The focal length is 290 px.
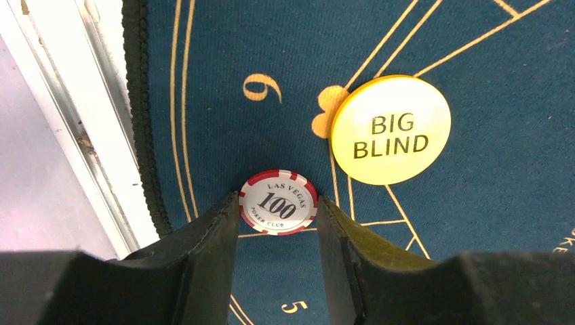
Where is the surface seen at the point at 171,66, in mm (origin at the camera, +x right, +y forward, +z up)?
(-43, 112, 38)

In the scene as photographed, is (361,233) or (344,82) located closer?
(361,233)

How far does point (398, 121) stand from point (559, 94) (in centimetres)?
6.9

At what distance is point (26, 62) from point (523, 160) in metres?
0.245

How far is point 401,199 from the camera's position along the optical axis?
0.488 ft

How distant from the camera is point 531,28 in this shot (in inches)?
4.25

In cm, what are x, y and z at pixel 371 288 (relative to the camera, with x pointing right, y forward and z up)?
(1.8, 5.9, -2.5)

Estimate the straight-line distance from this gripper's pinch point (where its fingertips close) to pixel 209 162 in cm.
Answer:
3.9

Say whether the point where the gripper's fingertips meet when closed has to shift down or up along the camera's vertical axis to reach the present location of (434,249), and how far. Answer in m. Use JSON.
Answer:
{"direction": "down", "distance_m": 0.031}

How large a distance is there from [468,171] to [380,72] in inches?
2.76

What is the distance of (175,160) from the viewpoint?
0.135 metres

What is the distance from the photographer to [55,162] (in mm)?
169

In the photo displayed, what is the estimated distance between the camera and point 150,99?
0.391 ft

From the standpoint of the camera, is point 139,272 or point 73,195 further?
point 73,195

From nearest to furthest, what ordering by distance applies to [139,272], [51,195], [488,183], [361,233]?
[139,272] < [361,233] < [488,183] < [51,195]

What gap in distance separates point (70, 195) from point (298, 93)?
0.518 feet

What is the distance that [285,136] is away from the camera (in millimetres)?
129

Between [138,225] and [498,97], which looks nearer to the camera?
[498,97]

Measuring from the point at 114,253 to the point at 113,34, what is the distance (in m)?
0.152

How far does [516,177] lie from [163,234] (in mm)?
183

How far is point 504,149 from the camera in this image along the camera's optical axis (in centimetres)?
13.4

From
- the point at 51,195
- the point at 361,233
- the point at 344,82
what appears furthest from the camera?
the point at 51,195

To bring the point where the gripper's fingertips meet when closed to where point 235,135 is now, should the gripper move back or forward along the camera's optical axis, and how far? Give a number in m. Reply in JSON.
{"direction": "back", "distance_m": 0.020}

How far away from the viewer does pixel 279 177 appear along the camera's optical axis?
13.8 centimetres

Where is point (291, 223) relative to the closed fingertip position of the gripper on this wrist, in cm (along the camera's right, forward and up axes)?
(0.7, 0.3, -1.3)

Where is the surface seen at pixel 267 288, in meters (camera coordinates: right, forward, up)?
(-0.009, 0.185, -0.078)

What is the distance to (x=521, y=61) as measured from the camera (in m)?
0.114
